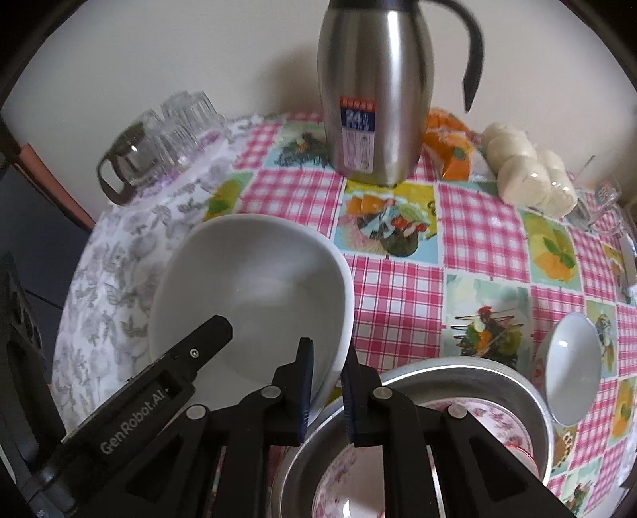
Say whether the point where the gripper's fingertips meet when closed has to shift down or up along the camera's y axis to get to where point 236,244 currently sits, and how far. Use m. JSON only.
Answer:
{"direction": "up", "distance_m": 0.059}

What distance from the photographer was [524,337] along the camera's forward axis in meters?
0.191

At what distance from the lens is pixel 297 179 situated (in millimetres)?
297

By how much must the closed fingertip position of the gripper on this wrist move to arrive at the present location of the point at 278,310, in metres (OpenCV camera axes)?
(-0.032, -0.016, 0.037)

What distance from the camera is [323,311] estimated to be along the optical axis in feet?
0.496

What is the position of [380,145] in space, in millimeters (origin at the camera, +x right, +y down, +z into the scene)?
(60, -143, 226)

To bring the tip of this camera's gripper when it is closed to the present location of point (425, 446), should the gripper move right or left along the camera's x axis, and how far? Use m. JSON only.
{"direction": "right", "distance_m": 0.027}

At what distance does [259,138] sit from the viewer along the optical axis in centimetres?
34.6

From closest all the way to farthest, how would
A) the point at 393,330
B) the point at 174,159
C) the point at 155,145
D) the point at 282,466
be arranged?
the point at 282,466
the point at 393,330
the point at 155,145
the point at 174,159

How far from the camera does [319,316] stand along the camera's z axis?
0.159m

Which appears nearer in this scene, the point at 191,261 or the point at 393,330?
the point at 191,261

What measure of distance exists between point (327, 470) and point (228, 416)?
0.355ft

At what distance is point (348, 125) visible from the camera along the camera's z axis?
8.44 inches

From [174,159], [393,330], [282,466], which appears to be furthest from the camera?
[174,159]

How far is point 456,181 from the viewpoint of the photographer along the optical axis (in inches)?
10.73

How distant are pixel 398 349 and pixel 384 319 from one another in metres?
0.031

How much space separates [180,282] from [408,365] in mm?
153

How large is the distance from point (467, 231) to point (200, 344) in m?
0.278

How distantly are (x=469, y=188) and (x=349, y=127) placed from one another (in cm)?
17.8

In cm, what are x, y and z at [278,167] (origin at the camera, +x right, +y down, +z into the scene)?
(-6.1, -15.8, 31.1)

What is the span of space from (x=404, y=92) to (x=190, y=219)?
0.987ft

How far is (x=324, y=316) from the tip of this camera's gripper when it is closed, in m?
0.027

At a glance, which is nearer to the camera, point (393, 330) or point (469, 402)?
point (469, 402)

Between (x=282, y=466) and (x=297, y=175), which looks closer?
(x=282, y=466)

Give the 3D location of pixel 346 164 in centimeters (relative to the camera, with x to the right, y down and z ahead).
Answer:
(2.9, -13.9, 26.9)

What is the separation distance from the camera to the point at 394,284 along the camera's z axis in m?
0.231

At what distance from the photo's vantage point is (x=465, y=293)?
0.219 metres
